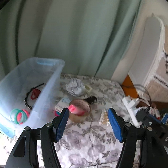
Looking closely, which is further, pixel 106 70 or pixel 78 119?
pixel 106 70

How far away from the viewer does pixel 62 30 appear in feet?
0.986

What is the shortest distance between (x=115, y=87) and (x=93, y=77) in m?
0.163

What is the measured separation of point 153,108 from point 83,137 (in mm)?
645

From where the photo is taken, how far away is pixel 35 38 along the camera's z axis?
0.308 m

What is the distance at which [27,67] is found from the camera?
11.86 inches

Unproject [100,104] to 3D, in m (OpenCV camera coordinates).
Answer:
(0.081, 0.102, 0.376)

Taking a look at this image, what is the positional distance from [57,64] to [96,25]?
248 millimetres

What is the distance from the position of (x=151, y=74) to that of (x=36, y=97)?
22.04 inches

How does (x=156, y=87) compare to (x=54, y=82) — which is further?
(x=156, y=87)

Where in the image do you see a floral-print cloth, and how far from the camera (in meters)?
[85,145], 0.220 meters

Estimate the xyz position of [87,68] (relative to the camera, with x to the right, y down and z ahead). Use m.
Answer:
(0.021, -0.095, 0.467)

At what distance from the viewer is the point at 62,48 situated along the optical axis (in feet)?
1.222

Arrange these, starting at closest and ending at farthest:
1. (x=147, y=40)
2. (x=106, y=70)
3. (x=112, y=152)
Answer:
(x=112, y=152)
(x=147, y=40)
(x=106, y=70)

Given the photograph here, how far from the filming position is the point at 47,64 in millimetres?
327

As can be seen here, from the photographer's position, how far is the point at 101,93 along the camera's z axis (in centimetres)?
44.0

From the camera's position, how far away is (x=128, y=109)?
0.357 metres

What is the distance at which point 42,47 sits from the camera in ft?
1.172
